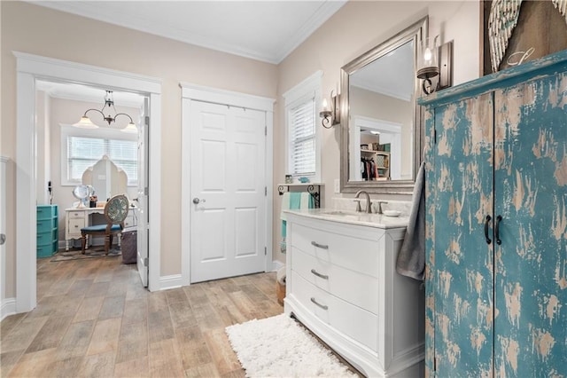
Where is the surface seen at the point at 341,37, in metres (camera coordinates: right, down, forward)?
(0.54, -1.41, 2.51)

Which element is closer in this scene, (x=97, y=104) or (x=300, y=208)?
(x=300, y=208)

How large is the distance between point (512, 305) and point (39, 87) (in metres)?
6.35

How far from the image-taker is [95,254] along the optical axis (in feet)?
14.6

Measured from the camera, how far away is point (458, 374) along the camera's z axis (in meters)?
1.20

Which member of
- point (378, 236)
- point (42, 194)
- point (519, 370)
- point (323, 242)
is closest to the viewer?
point (519, 370)

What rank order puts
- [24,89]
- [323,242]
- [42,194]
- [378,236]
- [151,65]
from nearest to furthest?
[378,236] → [323,242] → [24,89] → [151,65] → [42,194]

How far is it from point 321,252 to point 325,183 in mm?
1028

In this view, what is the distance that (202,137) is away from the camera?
10.4 feet

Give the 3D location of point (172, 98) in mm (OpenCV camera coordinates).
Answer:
(-1252, -1023, 3023)

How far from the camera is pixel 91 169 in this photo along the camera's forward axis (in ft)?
17.4

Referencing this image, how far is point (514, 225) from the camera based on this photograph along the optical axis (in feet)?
3.38

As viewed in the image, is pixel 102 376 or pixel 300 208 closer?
pixel 102 376

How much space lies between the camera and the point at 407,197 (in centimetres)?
189

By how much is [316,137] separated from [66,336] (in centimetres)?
272

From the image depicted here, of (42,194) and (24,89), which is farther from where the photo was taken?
(42,194)

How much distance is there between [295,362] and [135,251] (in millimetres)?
3299

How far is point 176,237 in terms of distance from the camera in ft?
10.0

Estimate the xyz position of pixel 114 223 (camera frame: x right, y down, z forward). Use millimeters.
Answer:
(-2851, 576, 4535)

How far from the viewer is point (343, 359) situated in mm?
1701

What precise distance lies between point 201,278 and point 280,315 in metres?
1.30

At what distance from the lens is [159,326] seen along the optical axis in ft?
7.05

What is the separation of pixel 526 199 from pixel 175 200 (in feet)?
9.70
